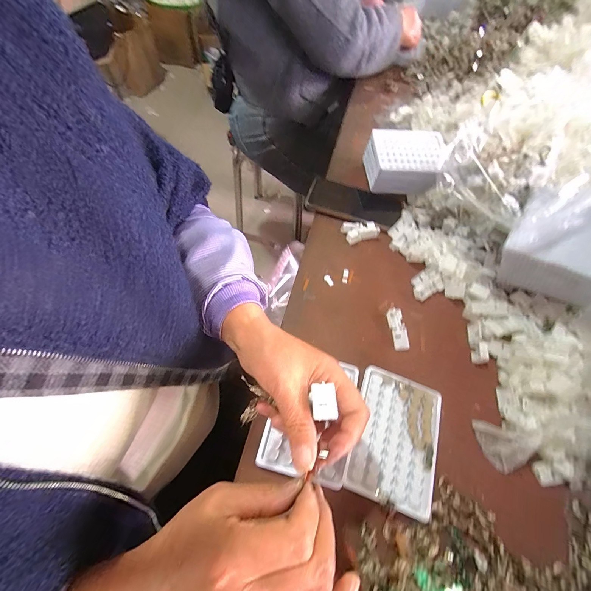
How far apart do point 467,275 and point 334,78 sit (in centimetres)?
60.2

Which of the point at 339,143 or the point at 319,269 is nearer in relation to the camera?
the point at 319,269

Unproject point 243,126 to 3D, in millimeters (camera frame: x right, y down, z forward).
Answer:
(-156, -503, 809)

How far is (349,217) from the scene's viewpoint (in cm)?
46.5

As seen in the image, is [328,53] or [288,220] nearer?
[328,53]

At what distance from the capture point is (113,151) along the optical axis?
0.626 feet

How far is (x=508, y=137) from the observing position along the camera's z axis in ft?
1.923

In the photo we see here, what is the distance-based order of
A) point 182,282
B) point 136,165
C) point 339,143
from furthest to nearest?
point 339,143 → point 182,282 → point 136,165

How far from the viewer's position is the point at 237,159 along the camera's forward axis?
1097mm

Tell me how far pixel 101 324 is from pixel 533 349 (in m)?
0.496

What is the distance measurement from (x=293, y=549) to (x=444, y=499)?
217mm

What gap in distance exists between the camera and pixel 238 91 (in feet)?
2.555

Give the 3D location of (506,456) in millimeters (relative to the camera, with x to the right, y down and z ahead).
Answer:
(241, 183, 310)

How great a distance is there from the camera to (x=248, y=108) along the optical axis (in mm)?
775

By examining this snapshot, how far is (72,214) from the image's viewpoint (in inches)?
7.11

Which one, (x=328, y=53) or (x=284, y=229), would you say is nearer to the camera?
(x=328, y=53)

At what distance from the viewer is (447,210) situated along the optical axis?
457 millimetres

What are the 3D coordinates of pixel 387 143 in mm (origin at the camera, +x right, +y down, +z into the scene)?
(165, -274, 490)

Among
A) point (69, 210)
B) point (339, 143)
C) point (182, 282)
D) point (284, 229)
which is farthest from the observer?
point (284, 229)

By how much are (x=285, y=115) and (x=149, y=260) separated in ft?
2.376

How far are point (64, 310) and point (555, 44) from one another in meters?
1.131

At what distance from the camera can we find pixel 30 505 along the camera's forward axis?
0.608 feet

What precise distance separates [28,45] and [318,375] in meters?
0.284
